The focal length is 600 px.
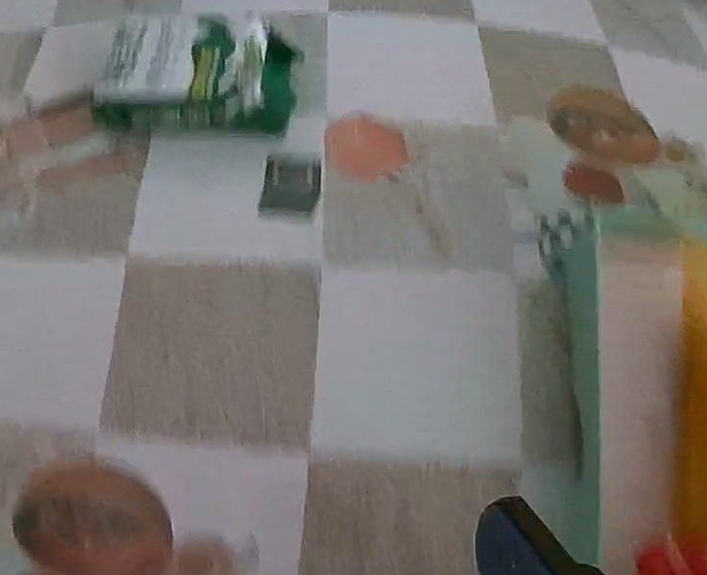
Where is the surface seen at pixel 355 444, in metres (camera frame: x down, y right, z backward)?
(0.046, 0.002, -0.174)

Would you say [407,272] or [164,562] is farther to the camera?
[407,272]

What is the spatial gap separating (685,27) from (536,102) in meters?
0.129

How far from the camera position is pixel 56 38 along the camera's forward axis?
235 mm

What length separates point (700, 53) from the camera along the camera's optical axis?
257 mm

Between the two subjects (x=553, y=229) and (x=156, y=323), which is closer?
(x=156, y=323)

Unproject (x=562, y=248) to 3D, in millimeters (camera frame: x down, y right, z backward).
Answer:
(-14, 75, -204)

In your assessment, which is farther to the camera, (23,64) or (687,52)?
(687,52)

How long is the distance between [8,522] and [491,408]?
15.7 centimetres

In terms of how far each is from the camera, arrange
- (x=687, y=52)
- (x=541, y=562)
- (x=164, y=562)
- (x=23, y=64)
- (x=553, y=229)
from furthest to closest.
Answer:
(x=687, y=52) > (x=23, y=64) > (x=553, y=229) > (x=164, y=562) > (x=541, y=562)

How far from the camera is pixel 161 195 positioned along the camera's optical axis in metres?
0.203

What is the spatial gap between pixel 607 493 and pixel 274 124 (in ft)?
0.549

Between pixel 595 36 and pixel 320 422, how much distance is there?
0.715ft

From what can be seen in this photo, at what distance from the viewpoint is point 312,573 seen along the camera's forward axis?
0.158 metres

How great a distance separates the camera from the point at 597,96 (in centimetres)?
23.5

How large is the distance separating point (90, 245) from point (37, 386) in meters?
0.053

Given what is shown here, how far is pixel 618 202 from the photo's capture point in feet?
0.703

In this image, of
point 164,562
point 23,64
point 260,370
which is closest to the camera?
point 164,562

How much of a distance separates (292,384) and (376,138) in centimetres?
9.6

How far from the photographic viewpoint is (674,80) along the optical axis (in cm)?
24.6

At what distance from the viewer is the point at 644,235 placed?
18.3 centimetres

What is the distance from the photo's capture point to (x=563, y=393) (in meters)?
0.184

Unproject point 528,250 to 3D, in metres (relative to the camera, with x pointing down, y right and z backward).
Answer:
(-0.013, 0.062, -0.203)
